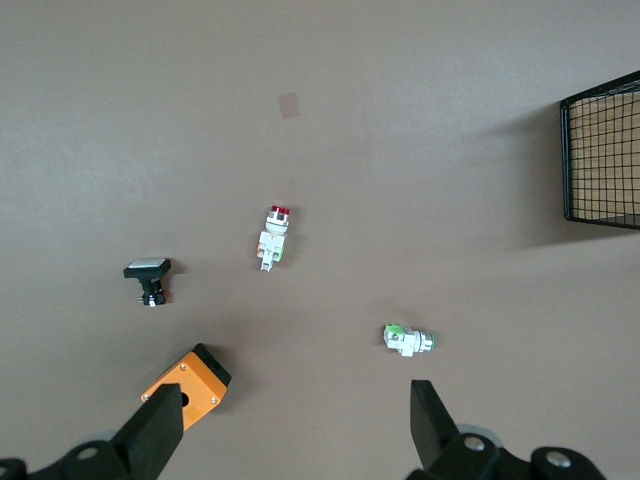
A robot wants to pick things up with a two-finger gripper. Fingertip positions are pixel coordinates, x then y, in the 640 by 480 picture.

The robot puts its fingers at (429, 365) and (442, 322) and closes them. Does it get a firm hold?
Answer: No

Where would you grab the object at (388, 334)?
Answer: [[400, 310], [409, 359]]

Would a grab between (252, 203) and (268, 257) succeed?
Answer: No

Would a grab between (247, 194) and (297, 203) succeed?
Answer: No

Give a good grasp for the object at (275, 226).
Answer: [[255, 232], [293, 241]]

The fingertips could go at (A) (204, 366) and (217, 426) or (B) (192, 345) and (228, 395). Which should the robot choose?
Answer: B

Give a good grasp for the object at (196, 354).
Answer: [[179, 351], [230, 392]]

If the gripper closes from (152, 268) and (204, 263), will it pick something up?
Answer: No

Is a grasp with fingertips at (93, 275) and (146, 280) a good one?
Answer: No

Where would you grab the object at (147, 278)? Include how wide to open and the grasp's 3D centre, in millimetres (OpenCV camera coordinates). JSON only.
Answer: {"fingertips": [[128, 280], [178, 270]], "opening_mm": 71, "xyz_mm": [-228, 42, 519]}

